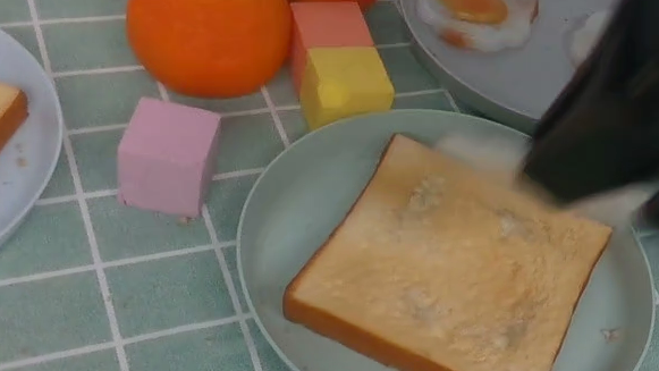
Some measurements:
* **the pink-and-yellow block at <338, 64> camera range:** 497 millimeters
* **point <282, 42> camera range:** 512 millimeters
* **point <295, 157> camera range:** 469 millimeters
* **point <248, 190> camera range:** 478 millimeters
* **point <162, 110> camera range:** 456 millimeters
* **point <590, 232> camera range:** 453 millimeters
